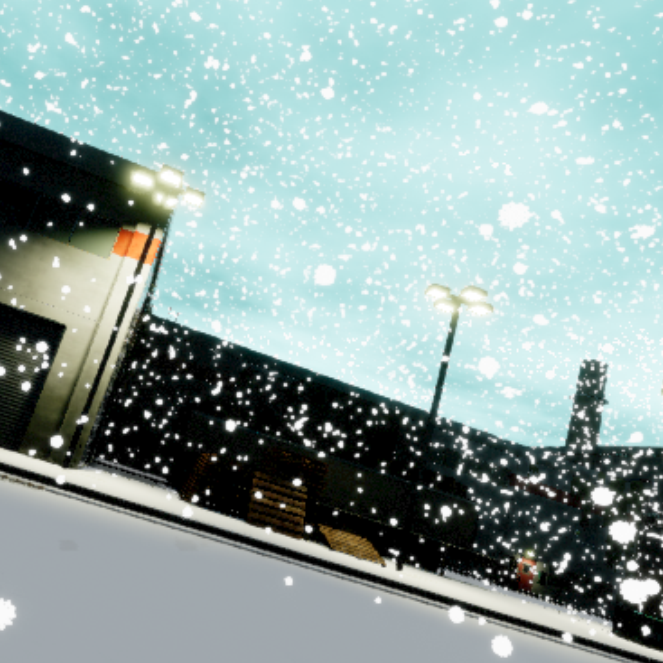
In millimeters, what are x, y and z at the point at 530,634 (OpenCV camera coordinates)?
(4734, 7548, 15118)

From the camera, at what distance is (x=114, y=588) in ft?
17.9

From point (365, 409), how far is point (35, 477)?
2374 cm

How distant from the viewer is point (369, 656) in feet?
20.8

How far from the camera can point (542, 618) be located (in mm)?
18687

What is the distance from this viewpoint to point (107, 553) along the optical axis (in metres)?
7.04

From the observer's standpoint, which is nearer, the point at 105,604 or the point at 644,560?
the point at 105,604

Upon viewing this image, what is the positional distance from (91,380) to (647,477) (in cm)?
5667

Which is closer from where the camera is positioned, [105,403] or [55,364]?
[55,364]

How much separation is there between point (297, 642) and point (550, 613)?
21501 millimetres

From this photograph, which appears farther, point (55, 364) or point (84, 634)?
point (55, 364)

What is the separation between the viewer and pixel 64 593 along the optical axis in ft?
15.2

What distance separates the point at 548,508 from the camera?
5017 centimetres

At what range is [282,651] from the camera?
17.3ft

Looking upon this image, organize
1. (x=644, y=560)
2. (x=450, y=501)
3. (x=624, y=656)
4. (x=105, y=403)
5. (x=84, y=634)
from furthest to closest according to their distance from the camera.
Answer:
(x=644, y=560), (x=450, y=501), (x=105, y=403), (x=624, y=656), (x=84, y=634)

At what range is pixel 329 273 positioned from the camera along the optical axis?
4689 mm

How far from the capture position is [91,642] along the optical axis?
3741 mm

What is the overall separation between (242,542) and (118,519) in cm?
347

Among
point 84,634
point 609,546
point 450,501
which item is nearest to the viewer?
point 84,634

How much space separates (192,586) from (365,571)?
27.3 ft

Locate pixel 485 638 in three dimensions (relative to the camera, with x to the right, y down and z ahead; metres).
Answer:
(2.76, 5.81, 11.37)

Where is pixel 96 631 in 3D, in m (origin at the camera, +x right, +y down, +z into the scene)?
(-1.74, 2.21, 3.99)

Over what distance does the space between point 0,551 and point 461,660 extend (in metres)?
6.19
